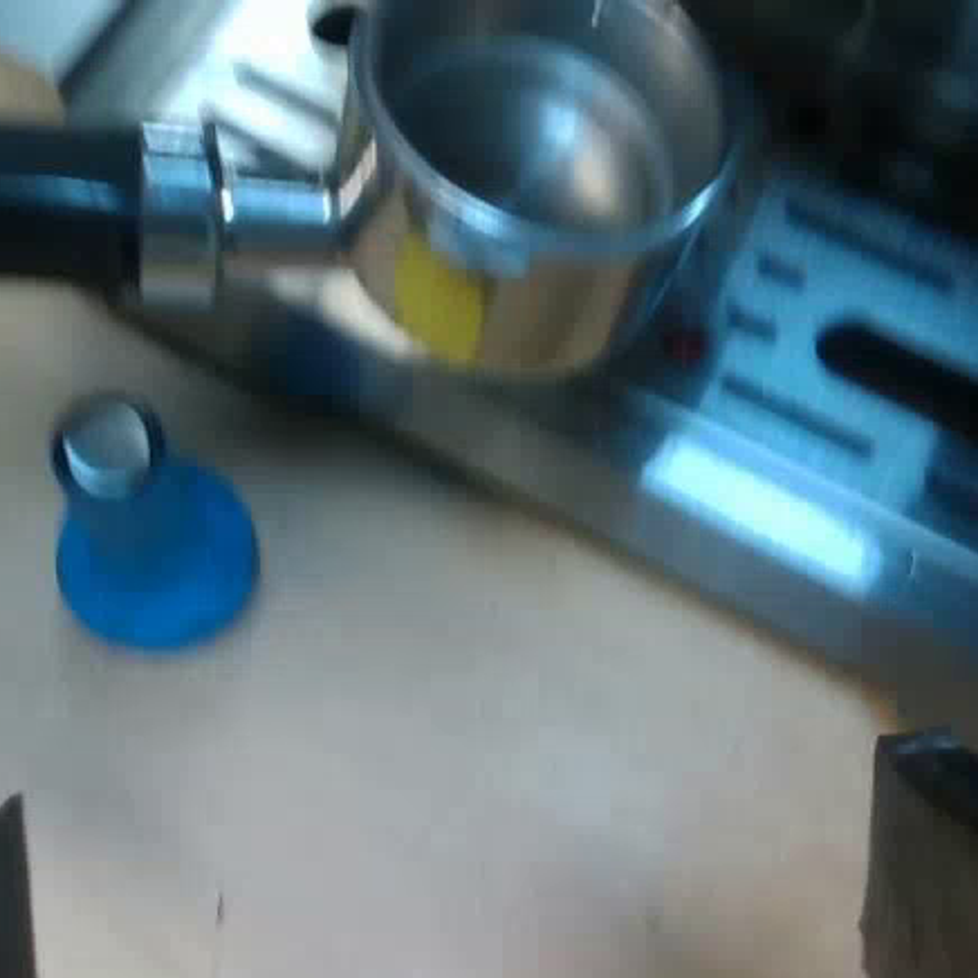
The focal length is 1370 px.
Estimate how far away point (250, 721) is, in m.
0.34
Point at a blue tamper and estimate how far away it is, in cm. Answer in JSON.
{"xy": [153, 539], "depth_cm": 31.4}
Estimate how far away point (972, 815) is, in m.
0.09
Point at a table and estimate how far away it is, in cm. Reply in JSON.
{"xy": [463, 741], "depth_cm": 34.1}
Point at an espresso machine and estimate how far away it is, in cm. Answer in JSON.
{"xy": [844, 449], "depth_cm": 30.5}
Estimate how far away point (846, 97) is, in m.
0.34
